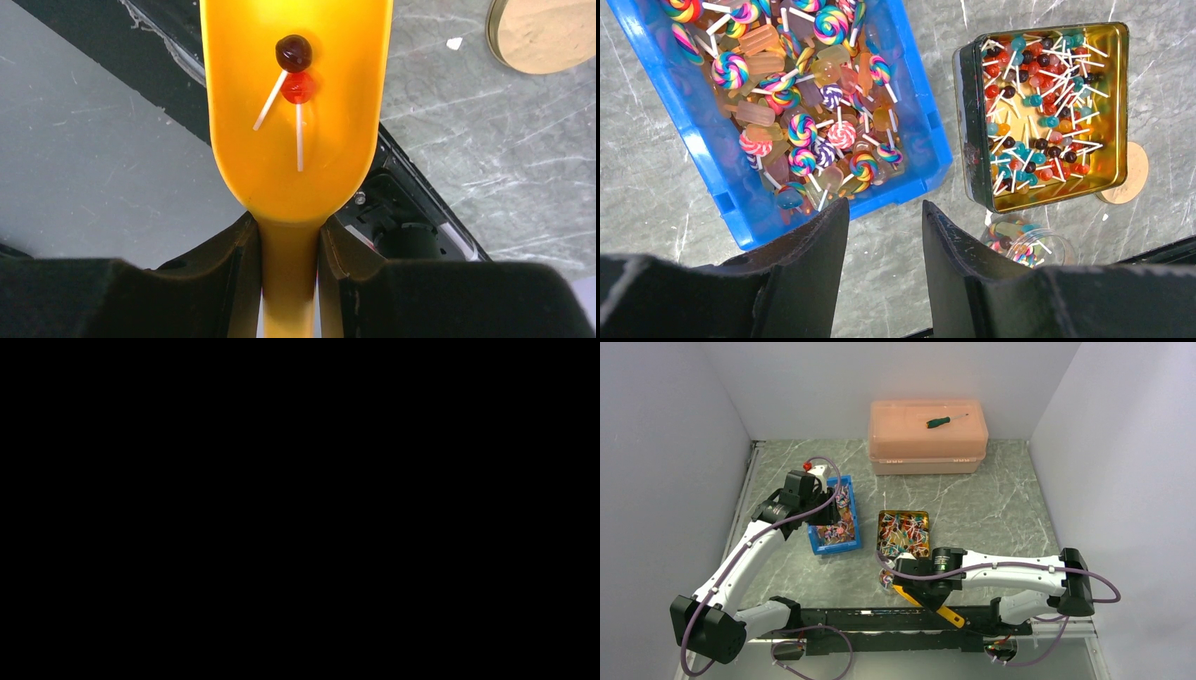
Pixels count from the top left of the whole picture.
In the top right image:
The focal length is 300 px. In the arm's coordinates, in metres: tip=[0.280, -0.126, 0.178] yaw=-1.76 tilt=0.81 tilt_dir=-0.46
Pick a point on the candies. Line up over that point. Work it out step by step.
Candies: at (1043, 98)
Going straight down, the gripper lands at: (852, 174)
Error right in the image ≈ 0.217 m
Error up in the image ≈ 0.078 m
Image right, in the arm's axes = (cos(yaw), sin(yaw)) = (cos(-1.76), sin(-1.76)) = (-0.188, -0.982)
Image up, in the arm's axes = (-sin(yaw), cos(yaw)) = (0.982, -0.188)
Move = error right · image right + error up · image up = 0.217 · (-0.188, -0.982) + 0.078 · (0.982, -0.188) = (0.036, -0.228) m
New position = tip + move = (0.280, -0.126) + (0.036, -0.228) = (0.316, -0.354) m
Length of the move = √(0.036² + (-0.228)²) = 0.231 m
Lined up already (within 0.02 m)? 0.231 ≥ 0.02, so no
